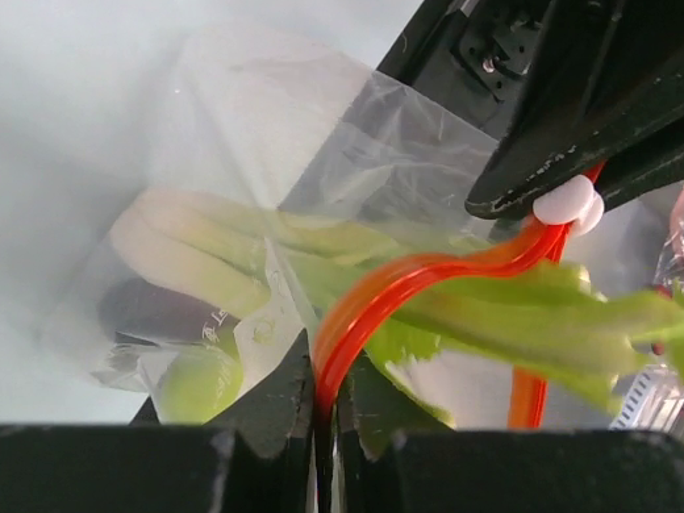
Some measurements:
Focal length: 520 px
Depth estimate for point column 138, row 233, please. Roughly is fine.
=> 0.33m
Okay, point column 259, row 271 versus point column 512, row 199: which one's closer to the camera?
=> point column 512, row 199
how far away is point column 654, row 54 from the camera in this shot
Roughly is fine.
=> 0.12m
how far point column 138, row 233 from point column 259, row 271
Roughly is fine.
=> 0.09m
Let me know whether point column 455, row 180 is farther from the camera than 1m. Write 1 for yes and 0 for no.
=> 0
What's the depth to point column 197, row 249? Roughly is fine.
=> 0.35m
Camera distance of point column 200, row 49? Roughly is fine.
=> 0.34m
